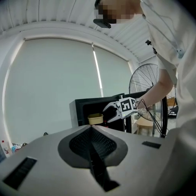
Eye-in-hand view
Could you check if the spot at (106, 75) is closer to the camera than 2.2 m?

Yes

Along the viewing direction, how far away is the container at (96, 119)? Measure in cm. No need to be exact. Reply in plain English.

From where the picture was taken, the container at (96, 119) is about 37 cm away.

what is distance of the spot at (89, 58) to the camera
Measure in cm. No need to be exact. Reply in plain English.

The distance between the lens and the spot at (89, 58) is 109 cm.

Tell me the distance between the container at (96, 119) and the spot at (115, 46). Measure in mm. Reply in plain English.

Going straight from the container at (96, 119) to the spot at (115, 46) covers 2161 mm.

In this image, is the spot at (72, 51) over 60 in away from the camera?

No

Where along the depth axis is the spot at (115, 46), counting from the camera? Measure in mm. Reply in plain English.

The spot at (115, 46) has a depth from the camera of 1466 mm.

